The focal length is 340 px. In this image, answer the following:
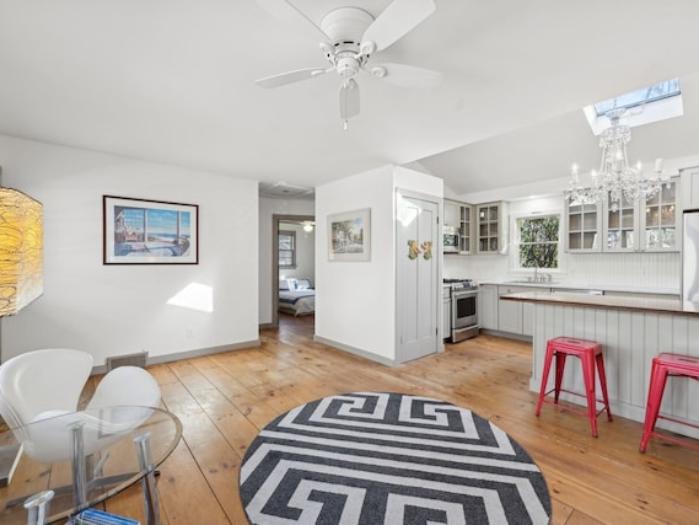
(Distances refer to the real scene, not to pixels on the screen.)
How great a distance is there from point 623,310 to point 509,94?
1.86 metres

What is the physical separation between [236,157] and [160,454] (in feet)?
10.7

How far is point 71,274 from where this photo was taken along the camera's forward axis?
11.4 feet

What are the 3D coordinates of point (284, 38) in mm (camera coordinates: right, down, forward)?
(-347, -1193, 1794)

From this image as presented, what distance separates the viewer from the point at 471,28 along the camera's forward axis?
1692 mm

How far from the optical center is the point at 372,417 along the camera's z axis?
8.85 feet

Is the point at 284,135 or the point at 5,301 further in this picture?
the point at 284,135

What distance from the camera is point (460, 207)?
19.7 feet

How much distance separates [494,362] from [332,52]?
3830mm

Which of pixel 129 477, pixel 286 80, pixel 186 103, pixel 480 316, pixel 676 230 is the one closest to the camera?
pixel 129 477

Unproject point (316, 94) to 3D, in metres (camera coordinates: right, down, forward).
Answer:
(-0.23, -1.19, 2.37)

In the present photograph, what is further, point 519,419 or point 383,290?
point 383,290

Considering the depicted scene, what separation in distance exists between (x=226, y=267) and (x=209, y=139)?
6.10 feet

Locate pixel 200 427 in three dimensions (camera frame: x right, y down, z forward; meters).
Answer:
(-1.12, 1.24, 2.54)

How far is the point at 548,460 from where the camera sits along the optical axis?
2.10m

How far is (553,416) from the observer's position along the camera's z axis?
2.70m

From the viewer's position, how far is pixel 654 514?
65.4 inches

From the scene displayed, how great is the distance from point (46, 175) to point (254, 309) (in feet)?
8.98

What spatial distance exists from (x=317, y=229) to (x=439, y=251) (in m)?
1.86

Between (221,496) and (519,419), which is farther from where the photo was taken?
(519,419)

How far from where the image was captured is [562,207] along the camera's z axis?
536cm

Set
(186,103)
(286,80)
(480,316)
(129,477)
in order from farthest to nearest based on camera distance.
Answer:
(480,316) → (186,103) → (286,80) → (129,477)

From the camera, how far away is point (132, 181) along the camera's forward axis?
3.86 meters
